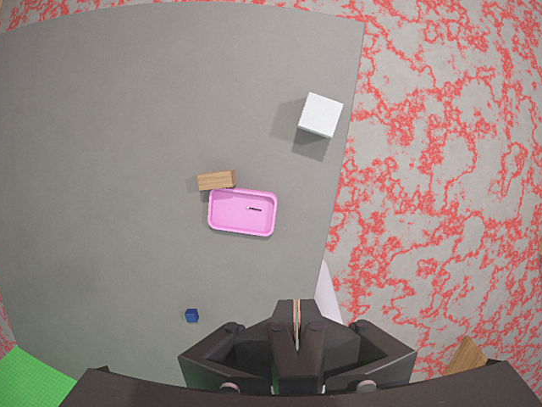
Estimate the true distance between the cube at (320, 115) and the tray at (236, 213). Roughly 19.1 centimetres in a straight line.
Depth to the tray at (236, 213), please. Its depth is about 43.4 centimetres.
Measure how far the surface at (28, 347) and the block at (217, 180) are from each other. I'd say 85.6 centimetres.
